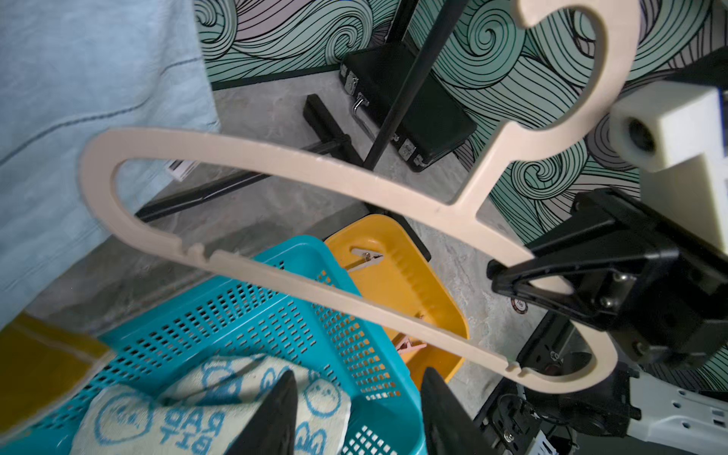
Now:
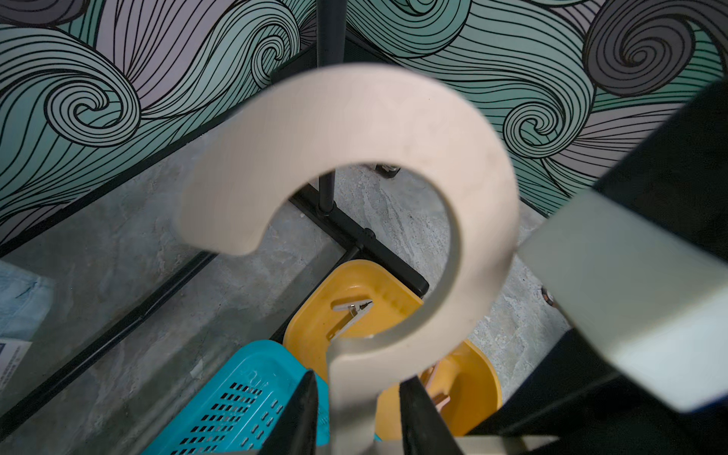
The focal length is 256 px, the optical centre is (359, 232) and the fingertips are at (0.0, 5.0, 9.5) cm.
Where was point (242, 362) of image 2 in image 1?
[294, 247]
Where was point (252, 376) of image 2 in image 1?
[297, 262]
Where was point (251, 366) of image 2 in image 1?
[299, 254]
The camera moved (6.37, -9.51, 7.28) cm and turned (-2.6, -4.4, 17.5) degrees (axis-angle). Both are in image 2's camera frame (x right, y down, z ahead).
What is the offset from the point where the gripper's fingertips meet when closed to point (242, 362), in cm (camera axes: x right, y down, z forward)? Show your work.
Match in image 1: (294, 247)
Lens distortion: small
Corrected for the turn = (294, 247) rotated by (2.6, 4.4, -17.5) degrees = (320, 251)
Parallax in y = 251 − 362 = -111 px
Pixels from centre = 251 − 232 = 19 px
Depth = (focal length × move down − pixels from centre × move ahead) / parallax = (256 × (-9.51) − 19 × 7.28) / (-111) = (-2434.56 − 138.32) / (-111) = -2572.88 / (-111) = 23.2 cm
Right of the camera ≈ -10.6 cm
Down from the camera ≈ 11.1 cm
From the fingertips = (right, down, depth) − fingertips = (-10.6, 11.1, 23.2) − (0.0, 5.0, 9.5) = (-10.6, 6.1, 13.7) cm
Between the fingers? no
